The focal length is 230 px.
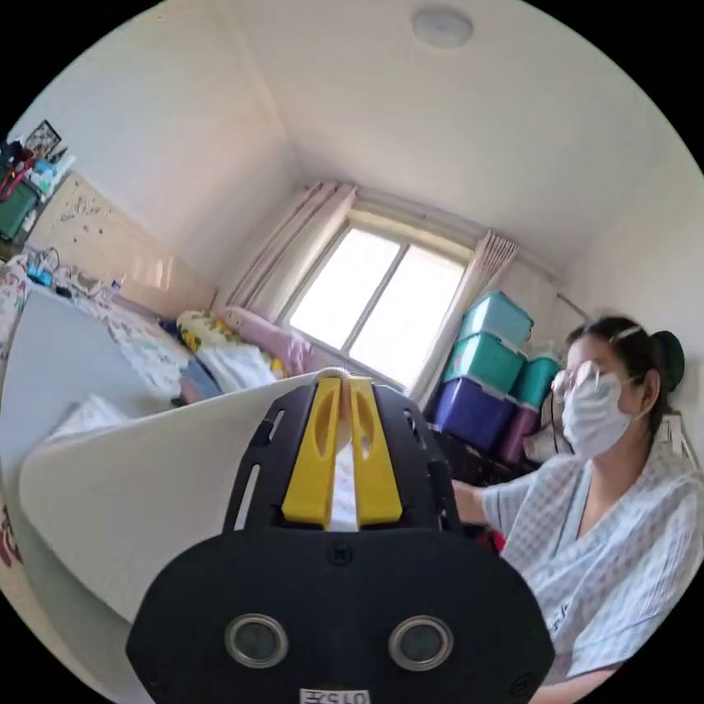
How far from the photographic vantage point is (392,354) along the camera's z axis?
8.849 ft

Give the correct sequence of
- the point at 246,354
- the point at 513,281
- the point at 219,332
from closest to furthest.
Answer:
the point at 246,354 < the point at 219,332 < the point at 513,281

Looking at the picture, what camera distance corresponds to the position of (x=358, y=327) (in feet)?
9.276

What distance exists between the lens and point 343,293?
3009mm

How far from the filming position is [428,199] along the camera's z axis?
101.55 inches

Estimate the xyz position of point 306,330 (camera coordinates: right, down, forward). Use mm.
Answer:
(-598, -281, 2993)

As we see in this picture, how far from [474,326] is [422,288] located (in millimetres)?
1083

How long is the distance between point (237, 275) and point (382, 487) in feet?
11.140

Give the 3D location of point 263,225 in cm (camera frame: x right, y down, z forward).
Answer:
(-130.8, -192.5, 305.0)

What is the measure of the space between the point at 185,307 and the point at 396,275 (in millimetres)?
2754

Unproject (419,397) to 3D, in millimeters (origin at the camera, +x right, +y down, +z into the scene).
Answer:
(633, 421, 2082)

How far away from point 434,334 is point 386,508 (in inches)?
106.26

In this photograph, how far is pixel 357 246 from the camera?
3.130 meters

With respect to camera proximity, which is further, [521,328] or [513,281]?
[513,281]

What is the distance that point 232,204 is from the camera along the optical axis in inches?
95.40

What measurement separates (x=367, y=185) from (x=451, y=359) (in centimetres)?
265.0

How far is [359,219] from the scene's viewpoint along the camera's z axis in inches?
122.73

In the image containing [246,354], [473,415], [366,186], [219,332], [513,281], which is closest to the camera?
[246,354]

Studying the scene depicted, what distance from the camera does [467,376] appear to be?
5.289 ft

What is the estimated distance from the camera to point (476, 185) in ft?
6.475

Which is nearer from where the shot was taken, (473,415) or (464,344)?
(473,415)

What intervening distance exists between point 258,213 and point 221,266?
95.1 centimetres
